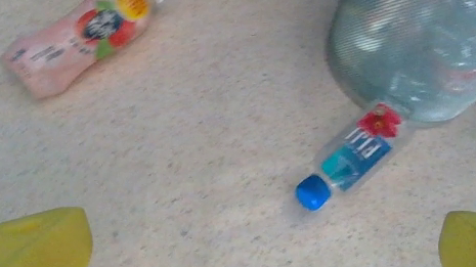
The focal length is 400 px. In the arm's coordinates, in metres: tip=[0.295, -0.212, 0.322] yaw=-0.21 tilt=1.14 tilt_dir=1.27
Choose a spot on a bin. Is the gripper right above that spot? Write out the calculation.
Bin: at (422, 45)
Spot straight below the gripper: below the picture
Gap right in the picture ≈ 0.194 m
Gap up in the picture ≈ 0.250 m
Picture right, in the arm's axes = (cos(yaw), sin(yaw)) = (cos(-0.21), sin(-0.21)) = (0.978, -0.208)
Picture up, in the arm's axes = (-sin(yaw), cos(yaw)) = (0.208, 0.978)
Move = gap right · picture right + gap up · picture up = 0.194 · (0.978, -0.208) + 0.250 · (0.208, 0.978) = (0.242, 0.204) m
Goal = tip + move = (0.295, -0.212) + (0.242, 0.204) = (0.537, -0.008) m
Length of the move = √(0.242² + 0.204²) = 0.317 m
Lined up (within 0.02 m)? 0.317 ≥ 0.02, so no
